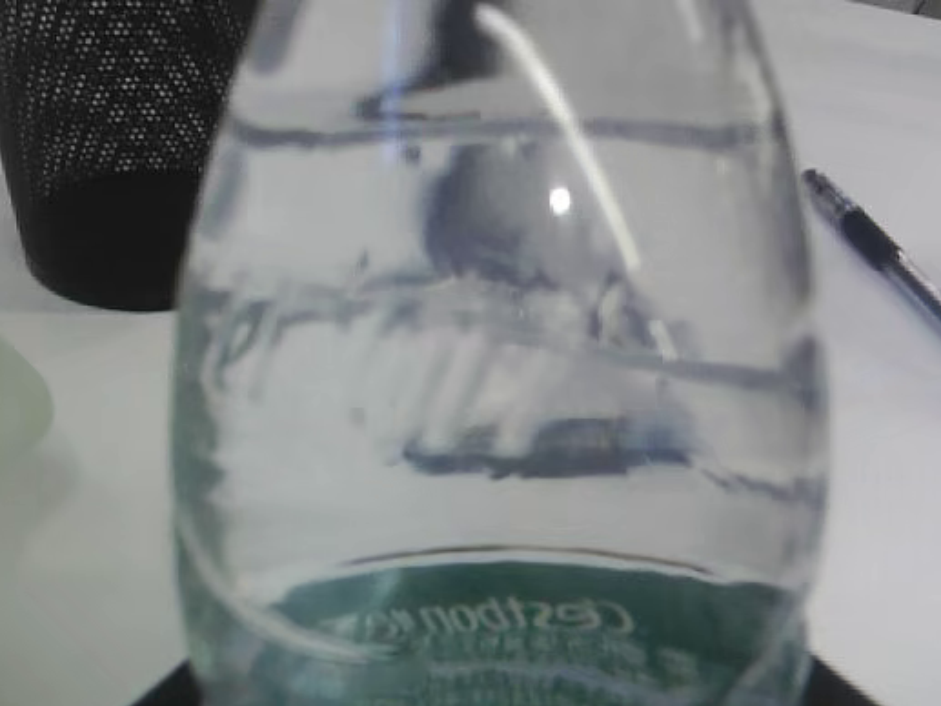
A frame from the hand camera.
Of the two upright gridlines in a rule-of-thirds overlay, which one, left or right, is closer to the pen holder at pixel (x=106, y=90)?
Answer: Left
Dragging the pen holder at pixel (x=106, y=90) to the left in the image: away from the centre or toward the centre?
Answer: Away from the centre
